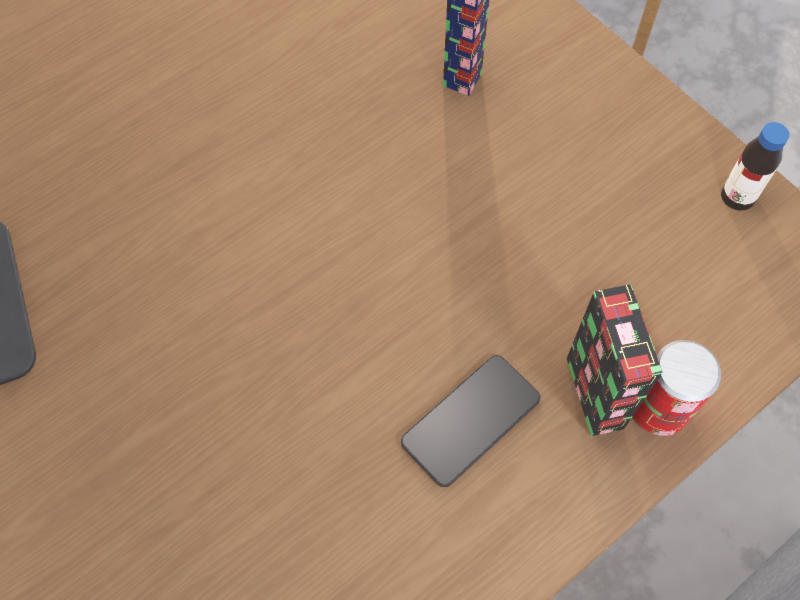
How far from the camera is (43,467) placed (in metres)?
1.015

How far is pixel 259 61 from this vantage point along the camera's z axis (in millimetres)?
1255

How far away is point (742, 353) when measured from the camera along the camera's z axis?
1.064 m

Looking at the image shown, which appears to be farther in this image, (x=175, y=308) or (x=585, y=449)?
(x=175, y=308)

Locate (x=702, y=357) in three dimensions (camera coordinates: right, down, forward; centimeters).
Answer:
(30.4, 5.8, 93.2)

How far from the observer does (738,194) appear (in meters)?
1.120

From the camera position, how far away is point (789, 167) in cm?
204.8

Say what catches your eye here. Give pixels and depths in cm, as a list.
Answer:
- can (679, 387): 91.8 cm
- box (612, 360): 88.8 cm

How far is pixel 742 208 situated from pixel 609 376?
0.369 m

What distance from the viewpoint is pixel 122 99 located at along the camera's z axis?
4.034 ft

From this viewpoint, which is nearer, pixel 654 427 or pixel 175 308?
pixel 654 427

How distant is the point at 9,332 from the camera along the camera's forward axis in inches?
42.30

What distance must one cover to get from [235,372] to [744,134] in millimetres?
1481

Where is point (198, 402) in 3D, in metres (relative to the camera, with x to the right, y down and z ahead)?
(-0.228, 0.116, 1.046)

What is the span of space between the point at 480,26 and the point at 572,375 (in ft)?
1.436

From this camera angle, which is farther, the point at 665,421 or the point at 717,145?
the point at 717,145

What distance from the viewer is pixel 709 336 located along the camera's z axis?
1074 mm

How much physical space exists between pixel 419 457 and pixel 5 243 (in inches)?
22.36
